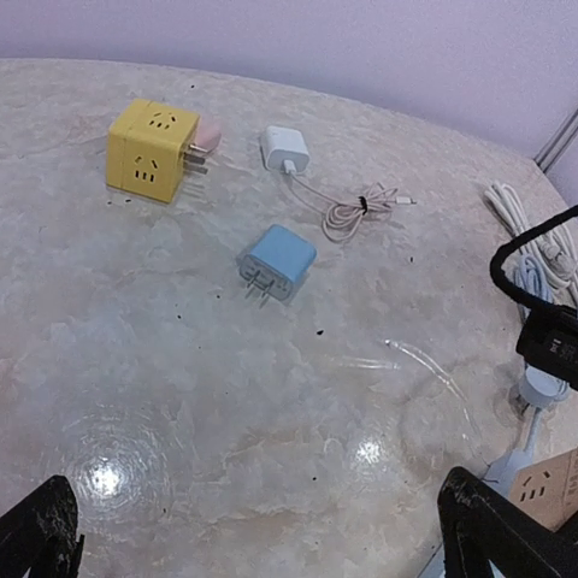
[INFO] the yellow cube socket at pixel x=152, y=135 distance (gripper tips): 27 cm
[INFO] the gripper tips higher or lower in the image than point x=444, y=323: lower
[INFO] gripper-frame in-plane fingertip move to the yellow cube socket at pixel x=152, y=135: left by 7 cm, up by 6 cm
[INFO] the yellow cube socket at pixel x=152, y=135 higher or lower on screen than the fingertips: higher
